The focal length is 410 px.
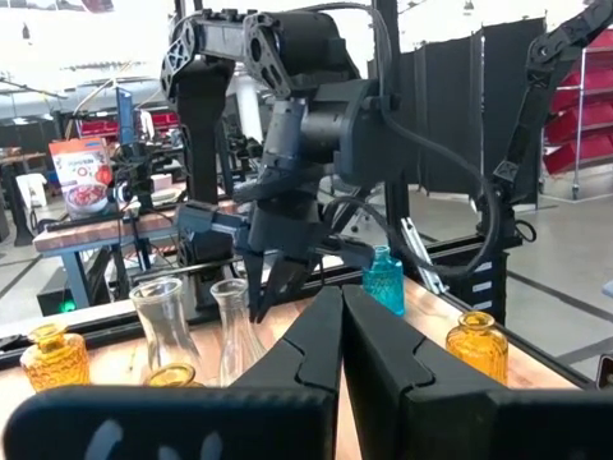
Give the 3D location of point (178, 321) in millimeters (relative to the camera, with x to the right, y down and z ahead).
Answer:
(-119, 85, 383)

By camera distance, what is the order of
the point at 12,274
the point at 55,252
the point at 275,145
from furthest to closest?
1. the point at 12,274
2. the point at 55,252
3. the point at 275,145

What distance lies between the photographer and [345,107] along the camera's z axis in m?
0.302

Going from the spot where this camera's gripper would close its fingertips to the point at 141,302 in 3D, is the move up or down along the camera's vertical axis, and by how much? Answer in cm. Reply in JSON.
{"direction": "down", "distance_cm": 4.4}

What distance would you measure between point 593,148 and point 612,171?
0.763 metres

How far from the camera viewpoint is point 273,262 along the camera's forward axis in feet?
1.234

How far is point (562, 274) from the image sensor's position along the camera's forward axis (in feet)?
9.051

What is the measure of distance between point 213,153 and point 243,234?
273 mm

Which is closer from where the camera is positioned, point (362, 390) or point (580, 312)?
point (362, 390)

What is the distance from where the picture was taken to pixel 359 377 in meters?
0.083

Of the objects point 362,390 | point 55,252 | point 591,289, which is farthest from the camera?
point 591,289

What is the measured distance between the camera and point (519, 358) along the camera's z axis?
0.511 m

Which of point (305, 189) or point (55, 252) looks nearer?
point (305, 189)

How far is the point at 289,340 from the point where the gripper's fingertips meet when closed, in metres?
0.039

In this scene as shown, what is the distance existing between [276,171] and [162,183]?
1.893 m

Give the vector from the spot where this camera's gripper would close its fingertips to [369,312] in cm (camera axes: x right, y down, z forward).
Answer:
(0.3, -0.3, -2.2)

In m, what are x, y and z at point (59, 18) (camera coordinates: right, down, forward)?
(-2.581, -2.207, 4.292)

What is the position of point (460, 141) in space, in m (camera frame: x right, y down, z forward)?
(1.575, -0.909, 4.234)

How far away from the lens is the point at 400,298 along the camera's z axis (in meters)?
0.648

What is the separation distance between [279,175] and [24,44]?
5268 mm

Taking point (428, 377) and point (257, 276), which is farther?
point (257, 276)

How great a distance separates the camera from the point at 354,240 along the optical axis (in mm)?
393

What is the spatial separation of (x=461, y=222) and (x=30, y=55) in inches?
187.17

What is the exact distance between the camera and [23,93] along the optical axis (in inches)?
177.63

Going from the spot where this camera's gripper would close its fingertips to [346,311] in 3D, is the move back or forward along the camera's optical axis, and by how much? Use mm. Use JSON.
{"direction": "back", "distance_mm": 21}

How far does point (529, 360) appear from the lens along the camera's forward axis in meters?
0.503

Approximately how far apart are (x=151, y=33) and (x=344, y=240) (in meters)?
4.991
